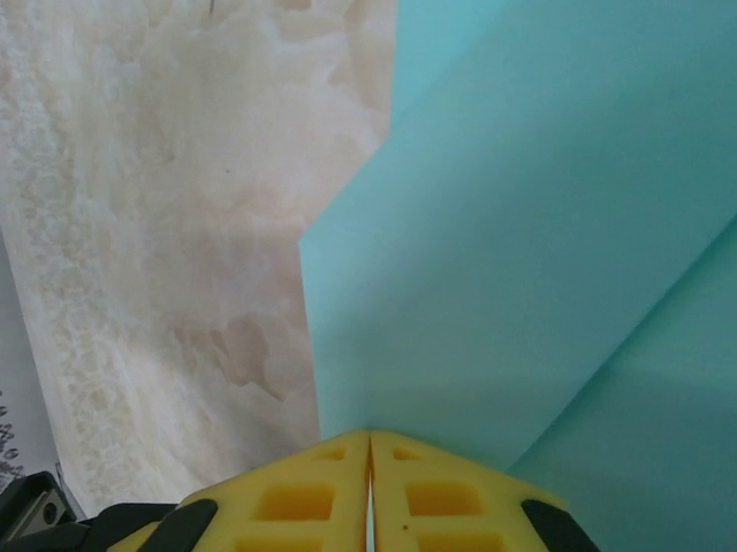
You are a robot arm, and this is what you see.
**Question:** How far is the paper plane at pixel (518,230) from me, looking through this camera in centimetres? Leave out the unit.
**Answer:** 7.2

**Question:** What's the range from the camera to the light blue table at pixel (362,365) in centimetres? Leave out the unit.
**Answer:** No light blue table visible

